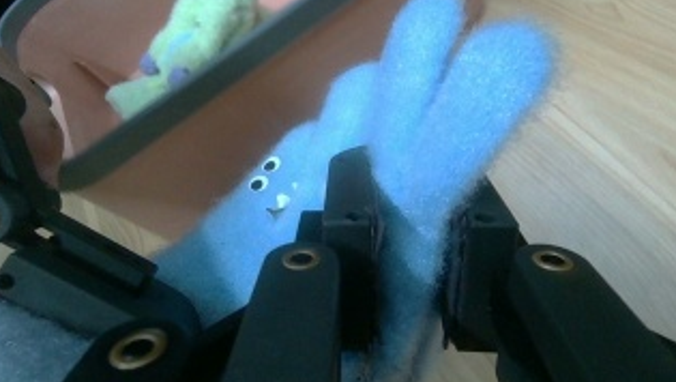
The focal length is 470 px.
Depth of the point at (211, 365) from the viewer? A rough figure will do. 6 centimeters
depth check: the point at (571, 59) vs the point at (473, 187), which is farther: the point at (571, 59)
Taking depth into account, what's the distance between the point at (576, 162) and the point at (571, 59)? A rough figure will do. 6 centimeters
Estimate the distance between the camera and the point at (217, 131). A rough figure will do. 22 centimeters
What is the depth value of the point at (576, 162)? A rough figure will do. 21 centimeters
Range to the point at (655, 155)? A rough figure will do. 20 centimeters
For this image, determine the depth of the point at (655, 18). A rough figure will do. 23 centimeters
